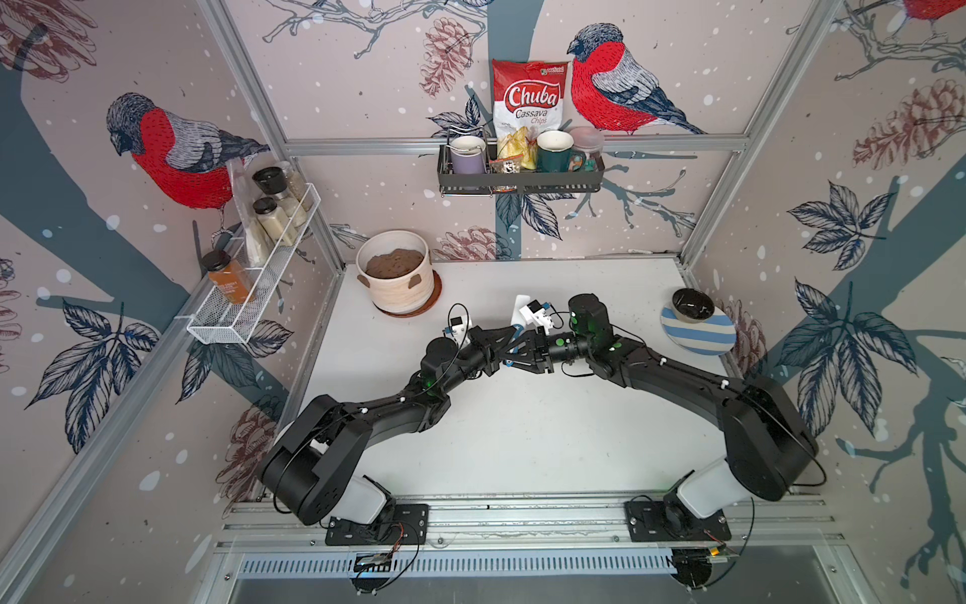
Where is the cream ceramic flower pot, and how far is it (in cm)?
(395, 268), 106.8 cm
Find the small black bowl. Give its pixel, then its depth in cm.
(690, 305), 108.6 cm
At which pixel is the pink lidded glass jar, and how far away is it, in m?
(588, 140), 0.862 m
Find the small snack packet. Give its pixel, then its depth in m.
(505, 165), 0.860 m
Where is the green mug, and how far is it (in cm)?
(555, 148), 81.0 cm
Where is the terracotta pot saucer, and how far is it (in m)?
(437, 284), 1.145 m
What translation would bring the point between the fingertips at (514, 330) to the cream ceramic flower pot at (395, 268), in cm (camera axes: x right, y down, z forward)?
-33.4, -15.4, 26.1
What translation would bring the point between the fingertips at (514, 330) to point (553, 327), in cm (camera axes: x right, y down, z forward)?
7.7, -1.0, -4.4
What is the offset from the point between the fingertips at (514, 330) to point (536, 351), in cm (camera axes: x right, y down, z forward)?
3.6, 2.9, -10.1
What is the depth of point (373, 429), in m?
0.471
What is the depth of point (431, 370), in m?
0.638
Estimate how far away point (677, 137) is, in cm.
95.7
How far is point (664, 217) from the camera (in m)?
1.201
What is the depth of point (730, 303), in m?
1.060
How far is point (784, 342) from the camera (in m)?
0.869
